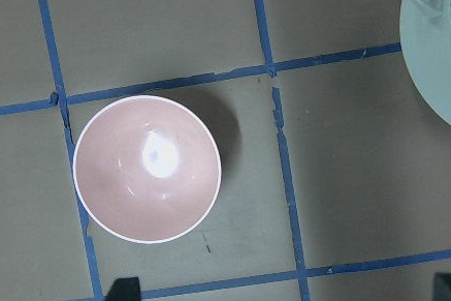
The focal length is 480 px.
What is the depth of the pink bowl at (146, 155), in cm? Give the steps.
True span ~ 14.9 cm
Edge pixels: (147, 95), (147, 242)
Apparent span = 242 - 95 = 147 px
Distance = focal length * true span / apparent span = 480 * 14.9 / 147 = 48.7 cm
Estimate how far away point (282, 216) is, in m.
0.544
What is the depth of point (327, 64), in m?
0.526
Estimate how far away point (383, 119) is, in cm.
52.9
